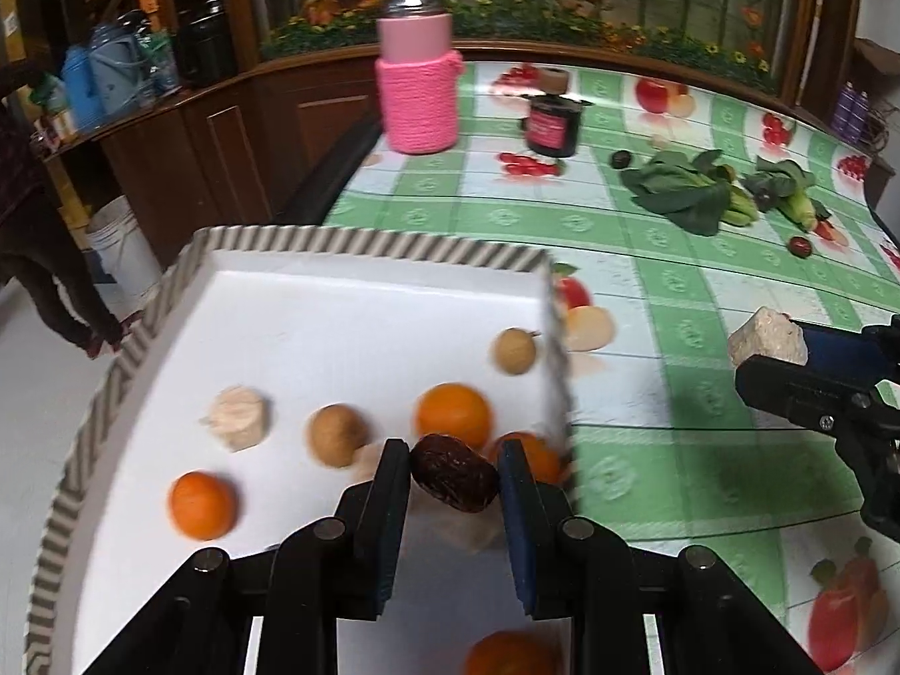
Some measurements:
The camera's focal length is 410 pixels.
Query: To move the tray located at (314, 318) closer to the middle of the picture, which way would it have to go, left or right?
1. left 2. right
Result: 2. right
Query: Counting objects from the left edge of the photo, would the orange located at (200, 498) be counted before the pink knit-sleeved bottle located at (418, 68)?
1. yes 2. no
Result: 1. yes
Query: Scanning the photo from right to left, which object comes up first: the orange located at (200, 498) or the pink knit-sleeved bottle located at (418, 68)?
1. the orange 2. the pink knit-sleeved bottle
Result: 2. the pink knit-sleeved bottle
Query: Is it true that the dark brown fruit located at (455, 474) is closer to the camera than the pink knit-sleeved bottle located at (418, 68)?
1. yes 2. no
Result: 1. yes
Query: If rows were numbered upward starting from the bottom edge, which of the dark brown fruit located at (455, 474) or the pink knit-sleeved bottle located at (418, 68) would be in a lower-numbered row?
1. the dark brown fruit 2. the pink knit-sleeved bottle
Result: 1. the dark brown fruit
